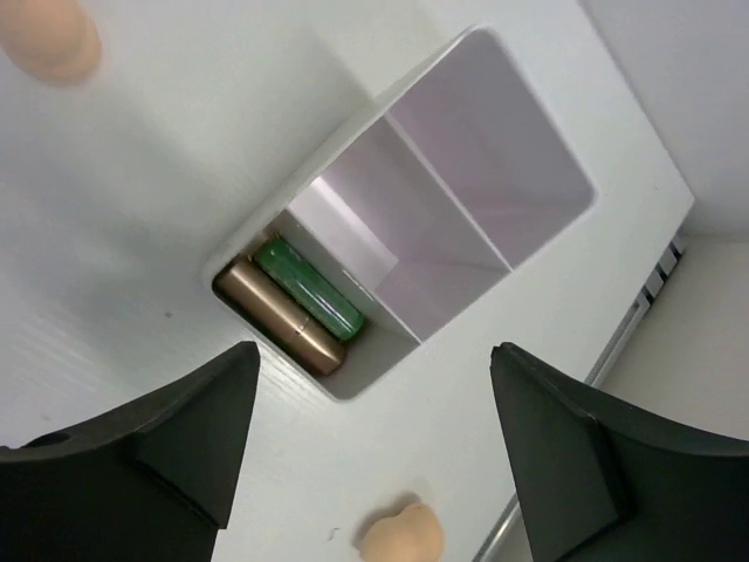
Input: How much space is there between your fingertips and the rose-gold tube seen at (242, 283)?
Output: roughly 113 mm
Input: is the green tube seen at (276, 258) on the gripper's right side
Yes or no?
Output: no
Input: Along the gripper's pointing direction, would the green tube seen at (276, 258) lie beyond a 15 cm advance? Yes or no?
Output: no
